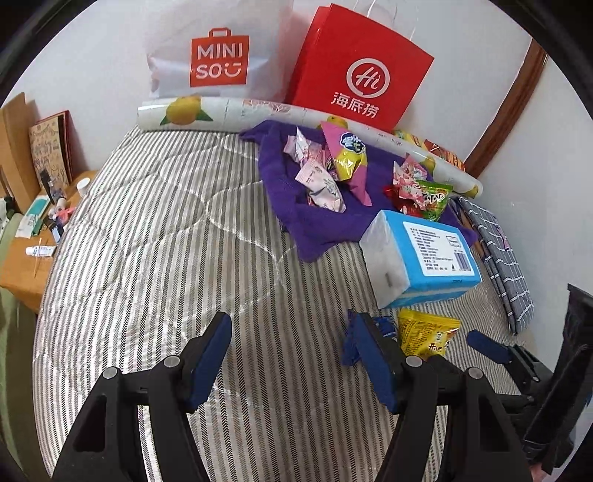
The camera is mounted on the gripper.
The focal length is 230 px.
[request] Depth comparison between the spot at [332, 113] and the spot at [378, 215]: which is farther? Answer in a sentence.
[reply] In this photo, of the spot at [332, 113] and the spot at [378, 215], the more distant one is the spot at [332, 113].
[request] Could you estimate how far the spot at [167, 109] is from the camera (cm)? Answer in a sentence.
[reply] From where the picture was taken, the spot at [167, 109] is about 25.1 centimeters away.
[request] So how far away from us is the spot at [378, 425] in this picture (cm)? Answer in a sentence.
[reply] Measured from the camera, the spot at [378, 425] is 15.0 centimeters away.
[request] Check which of the spot at [315, 305] and the spot at [379, 128] is farther from the camera. Answer in a sentence.
[reply] For the spot at [315, 305] versus the spot at [379, 128], the deeper object is the spot at [379, 128].
[request] Compute the depth of the spot at [414, 157] in camera coordinates. I need it in cm. Answer in a sentence.
[reply] The spot at [414, 157] is at a depth of 39.6 centimeters.
[request] Please estimate how far the spot at [315, 305] lies from the spot at [378, 215]. I need it in cm. Answer in a sentence.
[reply] The 3D distance between the spot at [315, 305] and the spot at [378, 215] comes to 11.3 centimeters.
[request] how far is it the spot at [332, 113] to the spot at [414, 157]
I need it in cm. Answer in a sentence.
[reply] A string stretched from the spot at [332, 113] to the spot at [414, 157] would measure 19.4 centimeters.
